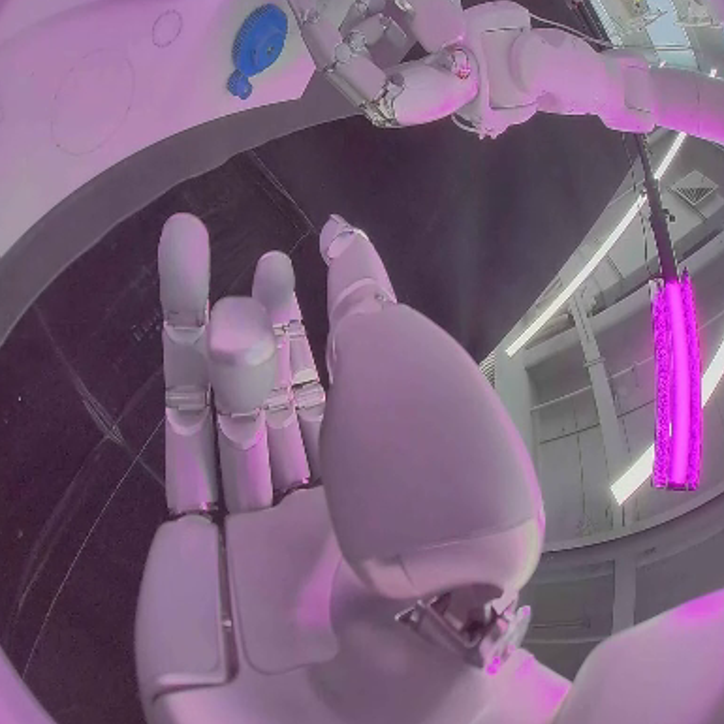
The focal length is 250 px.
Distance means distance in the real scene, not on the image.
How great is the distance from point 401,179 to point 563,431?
261.6cm

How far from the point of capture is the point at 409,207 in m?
0.86

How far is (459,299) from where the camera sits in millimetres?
1038

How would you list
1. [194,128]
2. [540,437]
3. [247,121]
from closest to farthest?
[194,128] < [247,121] < [540,437]

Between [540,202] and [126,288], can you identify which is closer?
[126,288]

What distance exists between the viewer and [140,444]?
511 millimetres

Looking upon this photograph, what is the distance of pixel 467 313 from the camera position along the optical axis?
1067 mm

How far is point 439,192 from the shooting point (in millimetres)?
809

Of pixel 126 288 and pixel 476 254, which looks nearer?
pixel 126 288

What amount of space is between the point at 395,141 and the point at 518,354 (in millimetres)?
2475

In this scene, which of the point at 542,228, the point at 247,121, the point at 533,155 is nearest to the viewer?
the point at 247,121

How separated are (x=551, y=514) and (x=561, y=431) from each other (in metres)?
0.72

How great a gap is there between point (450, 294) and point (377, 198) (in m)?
0.44

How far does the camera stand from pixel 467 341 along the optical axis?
3.734 feet

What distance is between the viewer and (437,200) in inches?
32.53

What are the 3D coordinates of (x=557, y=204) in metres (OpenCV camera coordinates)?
(0.759, -0.466, 0.729)

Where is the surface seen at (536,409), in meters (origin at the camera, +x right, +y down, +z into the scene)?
(1.933, 0.453, 2.439)

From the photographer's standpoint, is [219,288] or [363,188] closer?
[219,288]

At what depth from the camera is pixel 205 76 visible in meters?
0.14

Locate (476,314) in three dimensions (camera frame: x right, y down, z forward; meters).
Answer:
(0.513, -0.161, 1.064)

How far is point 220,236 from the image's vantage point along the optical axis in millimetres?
708

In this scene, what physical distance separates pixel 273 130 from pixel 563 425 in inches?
119.56

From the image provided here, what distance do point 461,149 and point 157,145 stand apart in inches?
34.68
